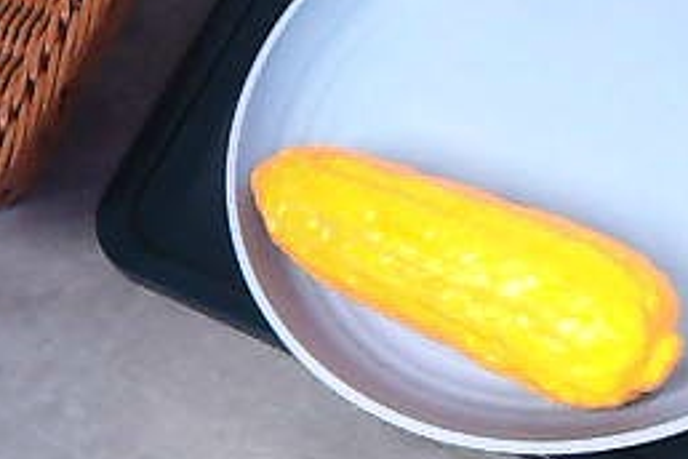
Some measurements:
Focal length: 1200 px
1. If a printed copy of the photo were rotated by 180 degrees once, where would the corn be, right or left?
left
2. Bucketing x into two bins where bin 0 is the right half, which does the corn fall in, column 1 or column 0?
column 0
